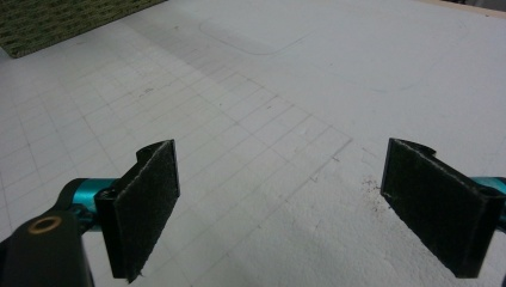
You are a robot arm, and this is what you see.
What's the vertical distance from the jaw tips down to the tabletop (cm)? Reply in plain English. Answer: The drop is 5.8 centimetres.
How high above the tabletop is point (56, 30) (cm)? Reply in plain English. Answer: Its height is 1.7 centimetres.
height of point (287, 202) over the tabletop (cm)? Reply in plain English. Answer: It's 0.0 centimetres up.
